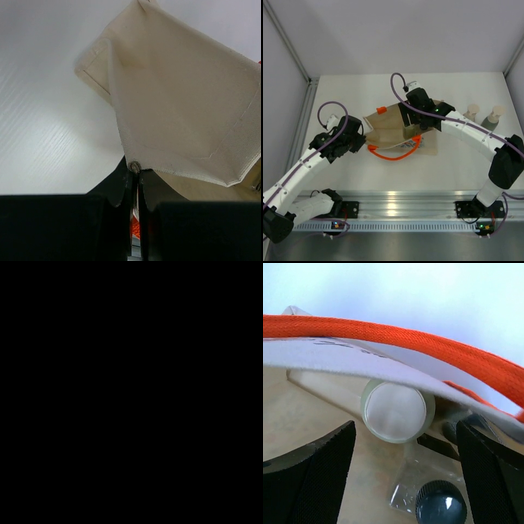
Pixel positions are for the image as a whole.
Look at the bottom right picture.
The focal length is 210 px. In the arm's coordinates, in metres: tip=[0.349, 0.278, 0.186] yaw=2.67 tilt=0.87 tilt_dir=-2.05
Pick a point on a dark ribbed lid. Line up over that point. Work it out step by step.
Dark ribbed lid: pixel (442, 503)
Going straight down, the gripper lands at: (404, 422)
Error right in the image ~ 0.026 m
Error up in the image ~ -0.051 m
Image right, in the arm's axes = (cos(yaw), sin(yaw)) = (cos(2.67), sin(2.67)) = (-0.891, 0.454)
Image up, in the arm's axes = (-sin(yaw), cos(yaw)) = (-0.454, -0.891)
Move = error right * image right + error up * image up = 0.026 * (-0.891, 0.454) + (-0.051) * (-0.454, -0.891) = (0.000, 0.057) m
New position = tip + move = (0.349, 0.278) + (0.000, 0.057) = (0.349, 0.335) m
Distance to move = sqrt(0.000**2 + 0.057**2) = 0.057 m
Lined up already (within 0.02 m)? 0.057 >= 0.02, so no
